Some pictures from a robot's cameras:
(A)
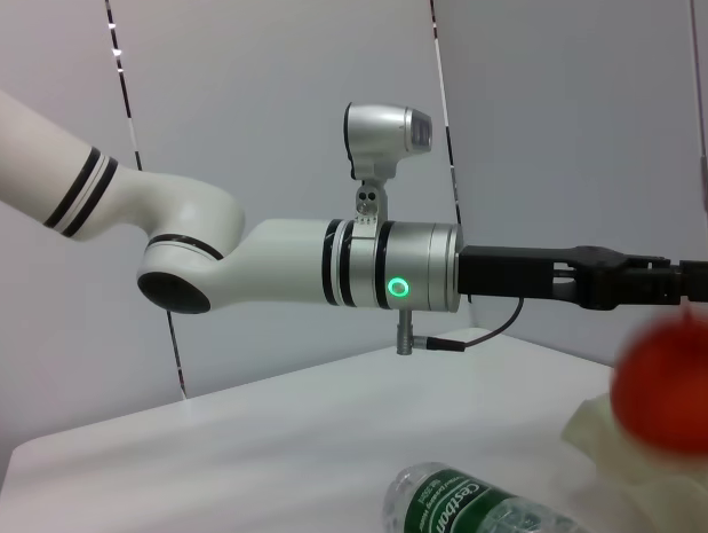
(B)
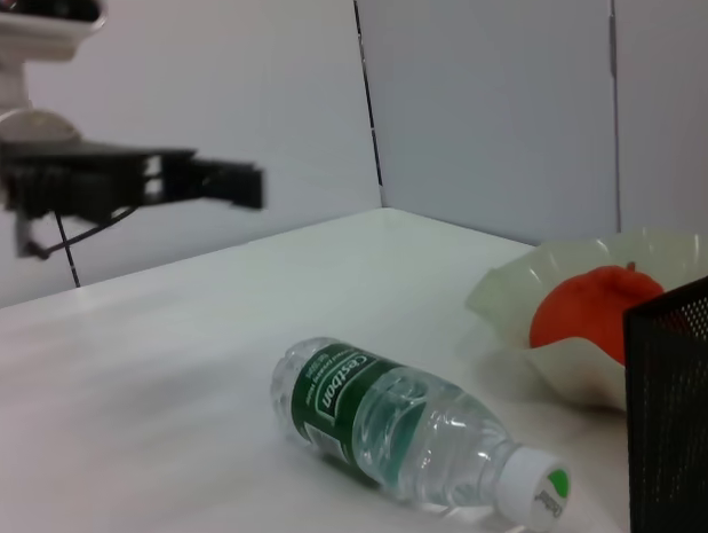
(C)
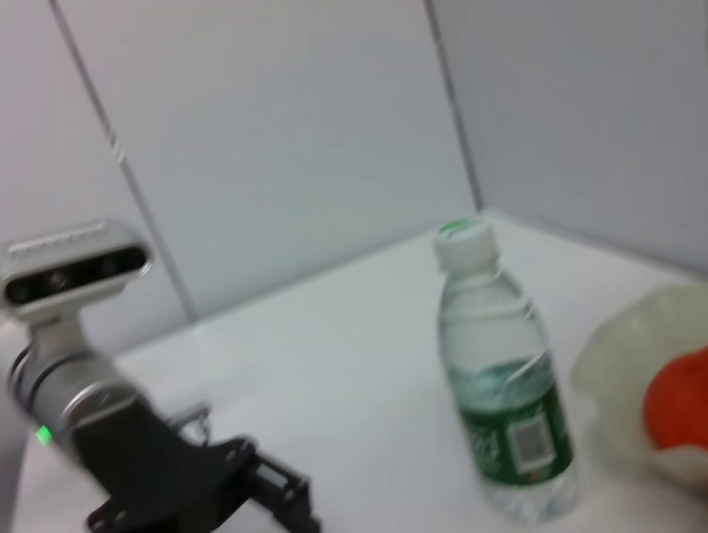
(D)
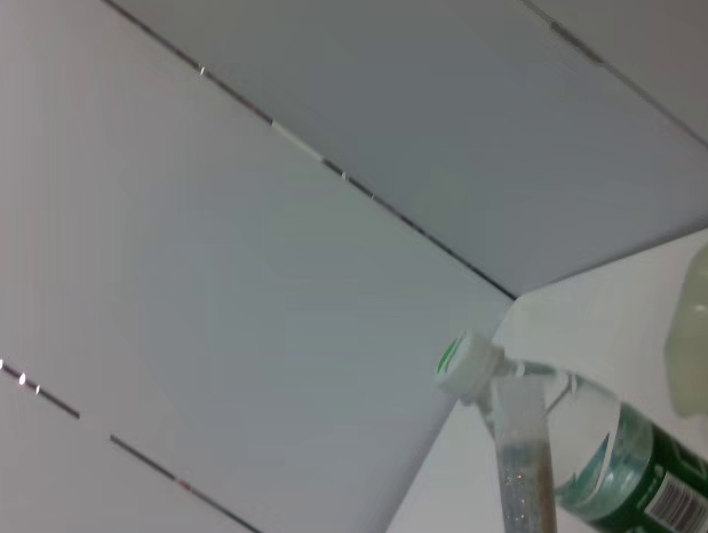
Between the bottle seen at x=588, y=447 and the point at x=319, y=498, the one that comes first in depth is the bottle seen at x=588, y=447.
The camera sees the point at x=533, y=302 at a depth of 81.7 cm.
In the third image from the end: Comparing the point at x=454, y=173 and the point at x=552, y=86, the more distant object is the point at x=454, y=173.
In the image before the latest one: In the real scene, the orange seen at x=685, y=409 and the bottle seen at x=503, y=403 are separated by 9.7 cm, point to point.
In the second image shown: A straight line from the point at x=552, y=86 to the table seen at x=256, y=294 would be 33.9 cm long.
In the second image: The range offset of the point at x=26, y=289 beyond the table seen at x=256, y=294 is 11.4 cm.
